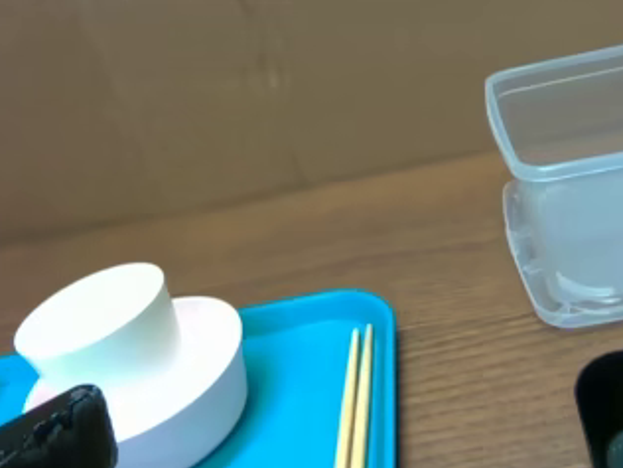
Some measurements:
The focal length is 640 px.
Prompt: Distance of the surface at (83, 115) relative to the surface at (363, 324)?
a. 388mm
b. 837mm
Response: a. 388mm

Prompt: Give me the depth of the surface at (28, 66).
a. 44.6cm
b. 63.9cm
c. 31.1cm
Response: b. 63.9cm

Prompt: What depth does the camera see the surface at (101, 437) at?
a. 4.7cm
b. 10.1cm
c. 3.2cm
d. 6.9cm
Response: b. 10.1cm

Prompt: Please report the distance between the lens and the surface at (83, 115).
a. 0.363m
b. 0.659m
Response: b. 0.659m

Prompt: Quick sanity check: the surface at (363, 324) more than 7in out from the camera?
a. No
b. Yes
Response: b. Yes

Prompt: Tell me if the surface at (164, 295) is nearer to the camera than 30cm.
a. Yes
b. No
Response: b. No

